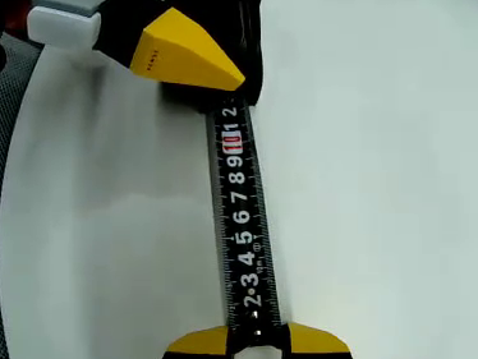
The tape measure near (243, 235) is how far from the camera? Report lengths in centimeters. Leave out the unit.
12.0
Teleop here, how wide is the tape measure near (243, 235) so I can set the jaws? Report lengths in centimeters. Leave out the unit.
2.3
